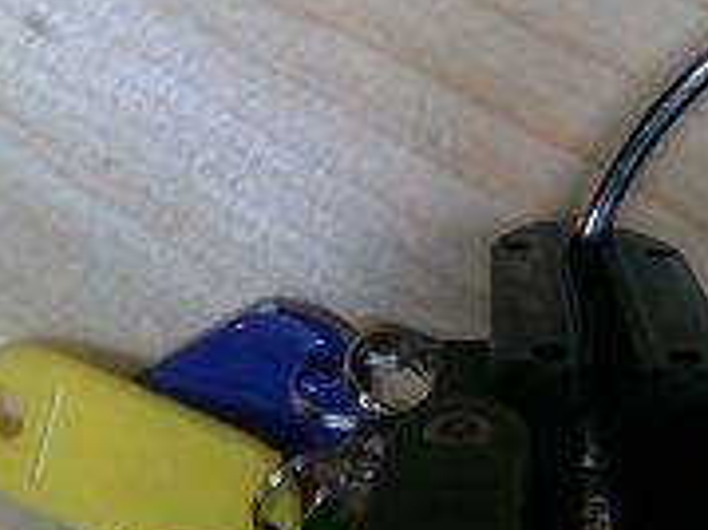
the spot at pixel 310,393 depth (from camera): 4 inches
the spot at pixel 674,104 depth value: 4 inches
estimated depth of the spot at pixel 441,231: 4 inches
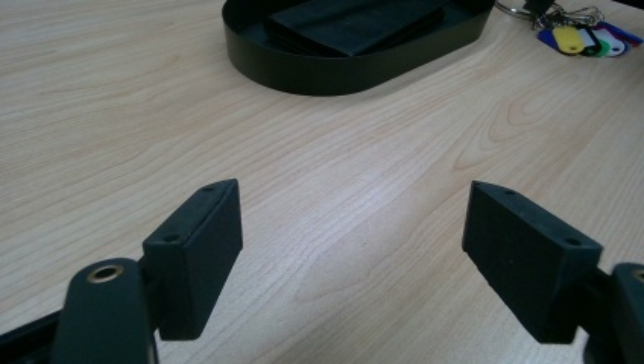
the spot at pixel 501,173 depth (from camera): 8 inches
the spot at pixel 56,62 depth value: 10 inches
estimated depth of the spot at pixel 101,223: 6 inches
